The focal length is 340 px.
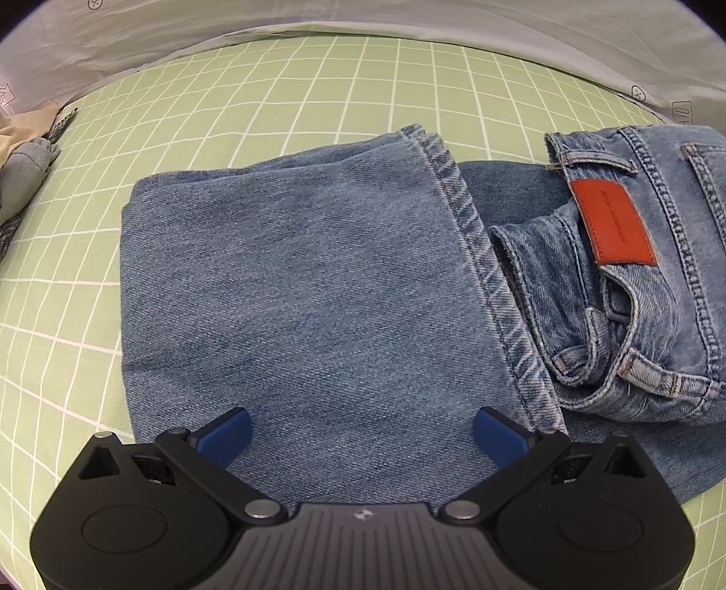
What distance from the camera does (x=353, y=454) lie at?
15.3cm

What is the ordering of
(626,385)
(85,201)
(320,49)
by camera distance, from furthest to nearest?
(320,49) > (85,201) > (626,385)

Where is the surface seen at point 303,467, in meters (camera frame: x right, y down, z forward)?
(-0.028, 0.066, 0.151)

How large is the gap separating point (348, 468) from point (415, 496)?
3.5cm

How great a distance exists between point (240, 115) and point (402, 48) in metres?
0.21

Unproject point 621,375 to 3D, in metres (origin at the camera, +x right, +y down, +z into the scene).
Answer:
(0.125, 0.022, 0.128)

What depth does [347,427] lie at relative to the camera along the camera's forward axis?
0.508 feet

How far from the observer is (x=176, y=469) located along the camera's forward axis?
0.07 meters

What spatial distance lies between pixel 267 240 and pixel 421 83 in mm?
238

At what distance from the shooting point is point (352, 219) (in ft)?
0.57

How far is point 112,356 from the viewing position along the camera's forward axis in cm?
17.6

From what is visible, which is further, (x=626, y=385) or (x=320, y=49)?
(x=320, y=49)

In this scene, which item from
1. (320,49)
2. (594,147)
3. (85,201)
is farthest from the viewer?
(320,49)

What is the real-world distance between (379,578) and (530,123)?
34.3cm

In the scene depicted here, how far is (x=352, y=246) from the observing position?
17.1 cm

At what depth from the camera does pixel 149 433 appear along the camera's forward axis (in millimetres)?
143

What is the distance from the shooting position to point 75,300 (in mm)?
192

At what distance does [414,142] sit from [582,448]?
0.563 feet

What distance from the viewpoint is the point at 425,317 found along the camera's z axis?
0.16 meters

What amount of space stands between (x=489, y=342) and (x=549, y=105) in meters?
0.30

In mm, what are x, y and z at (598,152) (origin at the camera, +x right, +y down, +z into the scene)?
(160, -121, 166)

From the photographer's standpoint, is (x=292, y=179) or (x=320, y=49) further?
(x=320, y=49)

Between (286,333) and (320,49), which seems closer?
(286,333)
